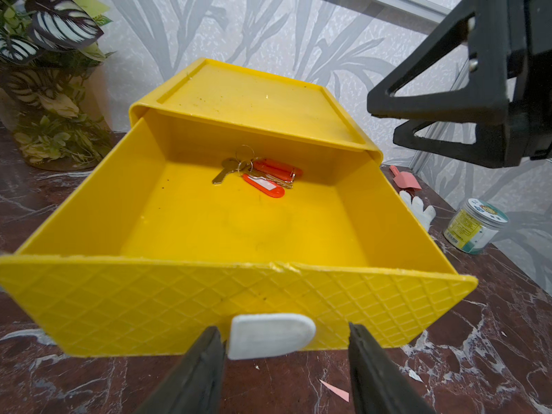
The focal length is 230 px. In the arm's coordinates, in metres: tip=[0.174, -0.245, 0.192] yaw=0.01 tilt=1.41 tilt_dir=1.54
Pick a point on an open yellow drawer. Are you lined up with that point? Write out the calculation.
Open yellow drawer: at (206, 308)
Where the gripper would land if lowered vertically: (284, 337)
Gap right in the image ≈ -0.034 m
Gap up in the image ≈ 0.005 m
Image right, in the arm's axes = (cos(yaw), sin(yaw)) = (cos(0.01), sin(0.01)) = (1.000, 0.010)
Image up, in the arm's axes = (-sin(yaw), cos(yaw)) = (-0.010, 1.000)
Move = gap right · image right + gap up · image up = -0.034 · (1.000, 0.010) + 0.005 · (-0.010, 1.000) = (-0.034, 0.005) m
New position = tip + move = (0.174, -0.245) + (-0.034, 0.005) = (0.140, -0.240) m
Length of the move = √((-0.034)² + 0.005²) = 0.034 m
Lined up (within 0.02 m)? 0.034 ≥ 0.02, so no
